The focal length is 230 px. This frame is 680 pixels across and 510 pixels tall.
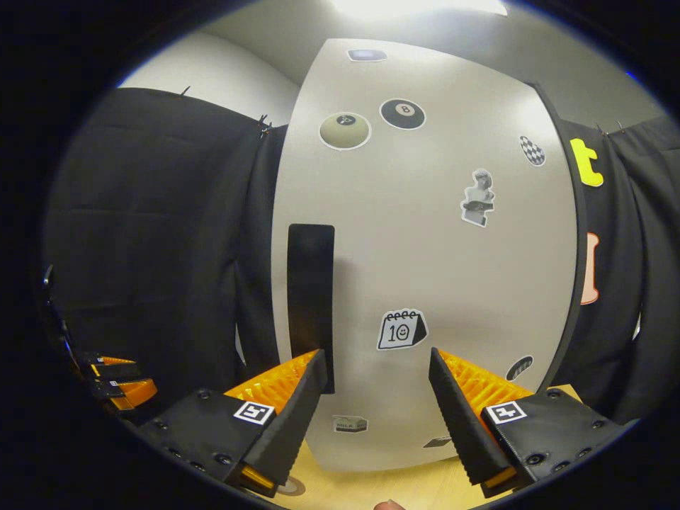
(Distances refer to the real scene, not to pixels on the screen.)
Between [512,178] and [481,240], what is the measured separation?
91mm

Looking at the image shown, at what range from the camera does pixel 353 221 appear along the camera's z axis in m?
0.176

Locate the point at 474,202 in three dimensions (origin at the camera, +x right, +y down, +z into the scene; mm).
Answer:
(119, -55, 172)

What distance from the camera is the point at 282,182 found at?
17.5cm

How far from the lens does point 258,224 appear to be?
432mm

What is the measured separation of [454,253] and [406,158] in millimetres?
102

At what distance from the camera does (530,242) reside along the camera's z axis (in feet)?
0.561

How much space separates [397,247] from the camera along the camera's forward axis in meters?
0.175

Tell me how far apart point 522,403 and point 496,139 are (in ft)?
0.863

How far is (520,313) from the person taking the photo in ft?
0.570

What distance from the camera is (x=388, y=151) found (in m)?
0.174

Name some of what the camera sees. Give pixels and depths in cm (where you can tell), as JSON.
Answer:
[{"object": "coaster", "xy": [288, 485]}, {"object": "black upright handle", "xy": [310, 304], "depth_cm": 14.8}]

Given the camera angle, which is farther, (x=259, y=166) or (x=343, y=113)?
(x=259, y=166)

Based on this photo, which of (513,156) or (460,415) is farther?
(513,156)

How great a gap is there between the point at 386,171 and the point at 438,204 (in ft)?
0.179

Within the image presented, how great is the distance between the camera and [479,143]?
171 millimetres

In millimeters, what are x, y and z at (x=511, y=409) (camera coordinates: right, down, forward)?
(64, 72, 50)

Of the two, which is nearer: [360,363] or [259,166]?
[360,363]
